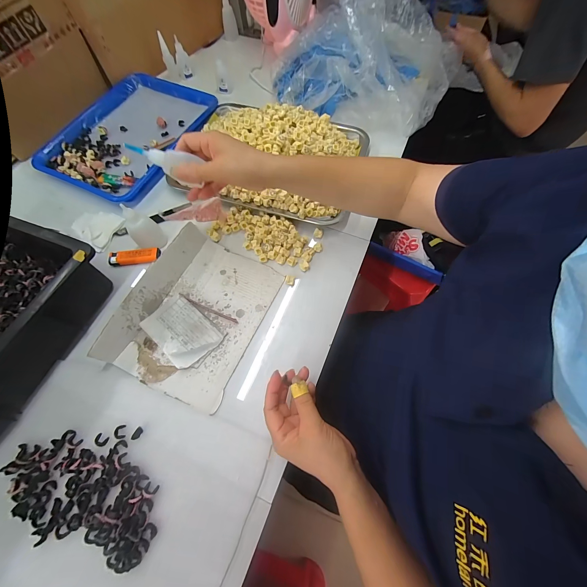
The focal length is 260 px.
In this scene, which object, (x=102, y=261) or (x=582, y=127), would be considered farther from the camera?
(x=582, y=127)

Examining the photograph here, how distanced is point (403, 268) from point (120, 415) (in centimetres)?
73.0

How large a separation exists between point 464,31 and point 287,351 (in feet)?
3.153

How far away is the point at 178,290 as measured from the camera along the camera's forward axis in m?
0.415

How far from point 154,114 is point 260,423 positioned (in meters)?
0.684

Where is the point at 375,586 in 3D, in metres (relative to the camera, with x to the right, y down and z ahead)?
(0.076, 0.270, 0.239)

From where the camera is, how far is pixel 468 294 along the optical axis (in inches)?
9.72

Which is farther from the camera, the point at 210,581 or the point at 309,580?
the point at 309,580

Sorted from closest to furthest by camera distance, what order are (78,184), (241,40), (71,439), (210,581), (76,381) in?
(210,581) → (71,439) → (76,381) → (78,184) → (241,40)

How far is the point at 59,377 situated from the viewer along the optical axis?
365mm

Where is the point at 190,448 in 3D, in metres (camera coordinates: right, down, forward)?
(-0.130, 0.195, 0.326)

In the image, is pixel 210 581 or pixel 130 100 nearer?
pixel 210 581

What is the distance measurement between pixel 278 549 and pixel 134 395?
3.038ft

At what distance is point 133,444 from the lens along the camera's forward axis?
32.9 cm

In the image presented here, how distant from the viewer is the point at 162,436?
334 mm

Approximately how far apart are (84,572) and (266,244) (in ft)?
1.472

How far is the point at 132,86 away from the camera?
0.615 m

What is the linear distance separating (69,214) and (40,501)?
0.450 m

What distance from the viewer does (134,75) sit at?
2.006 feet

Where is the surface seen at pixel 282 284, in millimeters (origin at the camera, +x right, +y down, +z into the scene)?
(-17, -15, 415)

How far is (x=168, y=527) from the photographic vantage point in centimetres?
29.3

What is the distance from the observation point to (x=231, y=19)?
0.727 m

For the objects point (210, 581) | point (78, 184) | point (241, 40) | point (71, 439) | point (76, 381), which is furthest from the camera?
point (241, 40)
